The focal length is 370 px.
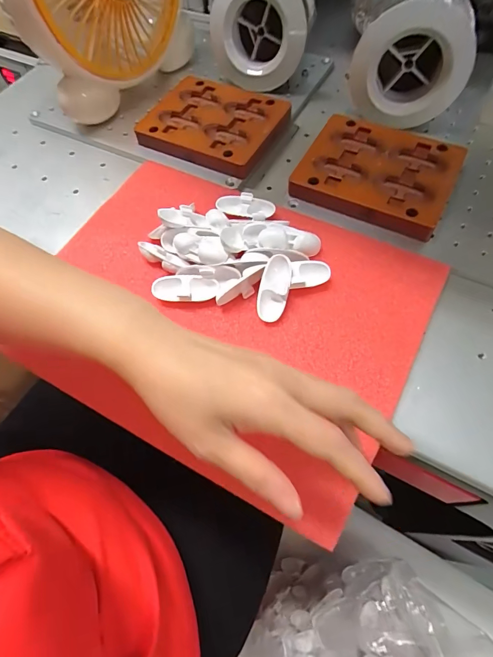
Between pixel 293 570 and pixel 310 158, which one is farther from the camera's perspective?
pixel 293 570

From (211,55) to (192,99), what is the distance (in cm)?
12.1

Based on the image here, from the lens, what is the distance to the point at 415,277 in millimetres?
341

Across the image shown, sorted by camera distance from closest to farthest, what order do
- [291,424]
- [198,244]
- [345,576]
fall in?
[291,424], [198,244], [345,576]

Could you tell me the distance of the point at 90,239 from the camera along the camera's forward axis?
392 millimetres

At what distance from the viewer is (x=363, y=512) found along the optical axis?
61.9cm

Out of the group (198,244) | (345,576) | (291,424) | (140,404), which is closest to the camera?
(291,424)

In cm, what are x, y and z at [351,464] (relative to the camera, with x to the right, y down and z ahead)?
(5.2, 6.7, 18.5)

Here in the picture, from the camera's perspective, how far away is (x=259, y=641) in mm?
549

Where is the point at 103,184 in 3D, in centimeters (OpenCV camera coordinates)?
(-16.8, -16.9, 43.8)

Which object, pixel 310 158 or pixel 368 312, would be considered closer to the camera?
pixel 368 312

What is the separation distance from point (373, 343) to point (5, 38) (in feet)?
4.641

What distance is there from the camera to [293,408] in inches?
7.22

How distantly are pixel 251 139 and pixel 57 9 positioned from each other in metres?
0.274

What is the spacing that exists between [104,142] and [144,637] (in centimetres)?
50.3

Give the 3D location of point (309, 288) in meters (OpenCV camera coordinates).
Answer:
(0.056, -0.036, 0.334)

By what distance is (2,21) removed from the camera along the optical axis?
41.04 inches

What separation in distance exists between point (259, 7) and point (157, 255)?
1.113 feet

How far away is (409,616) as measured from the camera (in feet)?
1.632

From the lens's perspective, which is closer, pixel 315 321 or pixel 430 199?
pixel 315 321

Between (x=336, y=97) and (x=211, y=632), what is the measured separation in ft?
2.163

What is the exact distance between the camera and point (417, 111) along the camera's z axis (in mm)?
406

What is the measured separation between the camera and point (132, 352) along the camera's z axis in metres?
0.192
